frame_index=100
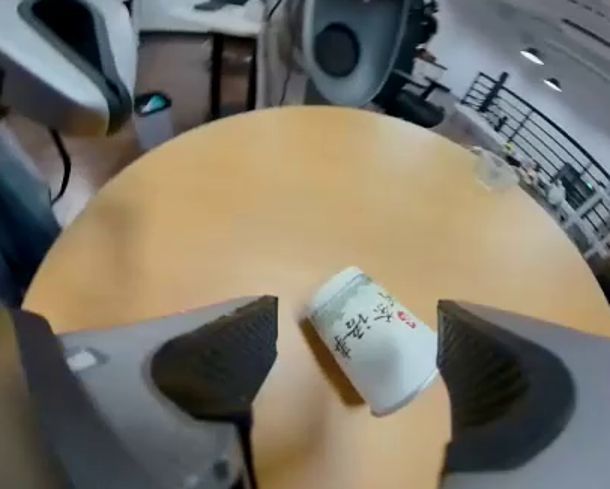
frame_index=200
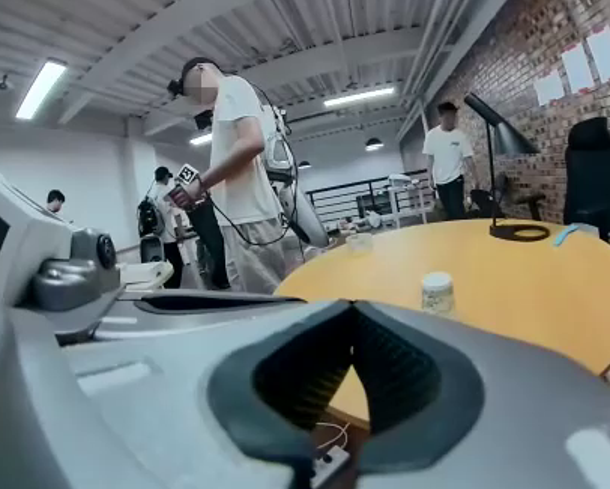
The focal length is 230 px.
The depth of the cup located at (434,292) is 353 mm.
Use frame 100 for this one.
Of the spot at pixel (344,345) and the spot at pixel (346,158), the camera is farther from the spot at pixel (346,158).
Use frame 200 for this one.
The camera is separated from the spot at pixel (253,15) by 1753 mm.
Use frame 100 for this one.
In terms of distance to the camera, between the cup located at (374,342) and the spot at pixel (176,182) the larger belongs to the spot at pixel (176,182).
